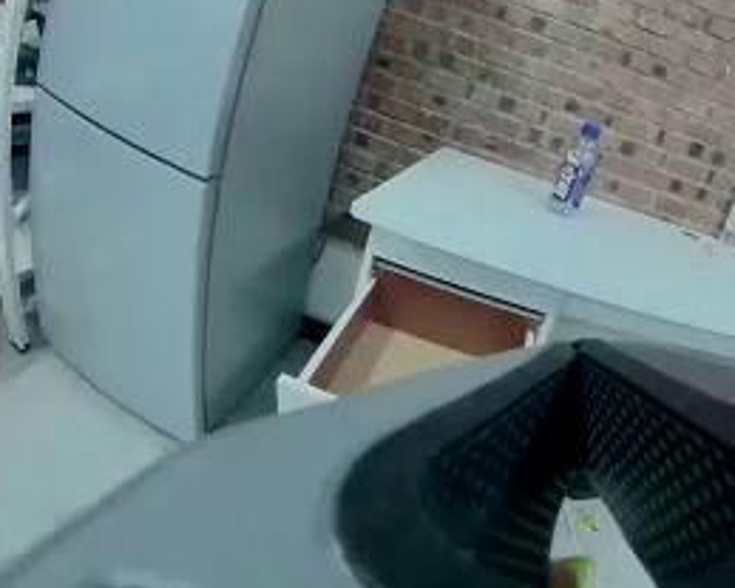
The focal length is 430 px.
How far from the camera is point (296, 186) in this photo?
1045 mm

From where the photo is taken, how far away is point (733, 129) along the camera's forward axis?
0.782 metres

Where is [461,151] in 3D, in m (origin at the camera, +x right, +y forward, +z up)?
(0.235, 1.105, 0.373)

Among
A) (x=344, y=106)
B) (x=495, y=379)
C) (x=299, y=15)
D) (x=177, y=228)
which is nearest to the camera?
(x=495, y=379)

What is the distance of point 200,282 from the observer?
0.845 metres

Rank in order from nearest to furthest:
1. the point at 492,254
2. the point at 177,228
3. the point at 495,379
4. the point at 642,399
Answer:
1. the point at 642,399
2. the point at 495,379
3. the point at 492,254
4. the point at 177,228

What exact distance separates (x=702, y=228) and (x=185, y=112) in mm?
1238

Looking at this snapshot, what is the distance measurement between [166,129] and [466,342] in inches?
24.01

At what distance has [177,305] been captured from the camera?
87.1cm

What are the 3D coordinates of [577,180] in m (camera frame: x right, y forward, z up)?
(0.405, 0.763, 0.212)

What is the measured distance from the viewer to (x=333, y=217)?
1344 mm

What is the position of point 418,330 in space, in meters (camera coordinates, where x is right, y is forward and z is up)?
(0.087, 0.803, -0.066)

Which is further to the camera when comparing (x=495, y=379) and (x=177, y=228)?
(x=177, y=228)

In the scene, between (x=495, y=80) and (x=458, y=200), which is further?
(x=495, y=80)

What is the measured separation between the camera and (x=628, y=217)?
0.930 meters

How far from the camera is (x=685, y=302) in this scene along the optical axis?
0.572 meters

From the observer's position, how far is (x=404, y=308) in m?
0.783

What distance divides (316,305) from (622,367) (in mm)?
1383

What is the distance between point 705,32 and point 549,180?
60.0 centimetres

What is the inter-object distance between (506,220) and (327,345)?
1.209 ft

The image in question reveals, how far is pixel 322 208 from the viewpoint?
126.0 cm

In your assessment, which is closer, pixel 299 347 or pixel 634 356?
pixel 634 356

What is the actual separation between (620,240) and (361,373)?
55.2 cm
